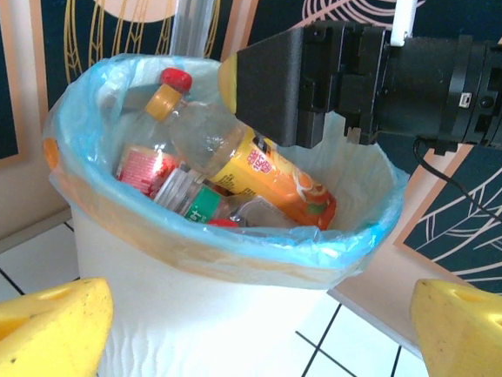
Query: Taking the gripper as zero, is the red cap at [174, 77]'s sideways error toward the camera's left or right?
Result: left
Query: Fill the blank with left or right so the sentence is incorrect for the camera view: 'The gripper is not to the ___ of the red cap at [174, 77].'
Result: right
